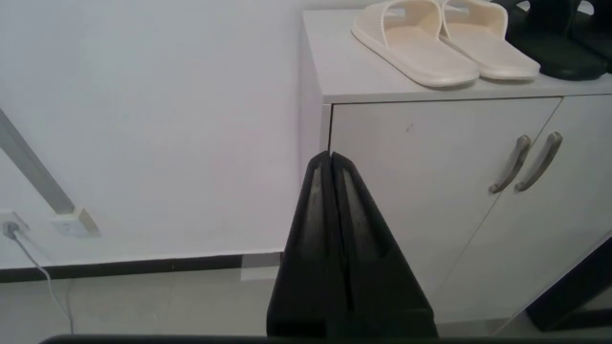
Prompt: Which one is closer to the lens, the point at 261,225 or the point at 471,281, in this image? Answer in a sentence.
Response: It looks like the point at 471,281 is nearer.

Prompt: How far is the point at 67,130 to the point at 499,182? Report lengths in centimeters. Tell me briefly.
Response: About 66.9cm.

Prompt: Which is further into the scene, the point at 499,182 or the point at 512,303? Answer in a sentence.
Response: That's the point at 512,303.

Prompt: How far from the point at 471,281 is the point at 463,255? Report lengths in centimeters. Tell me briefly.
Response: Estimated: 10.9cm.

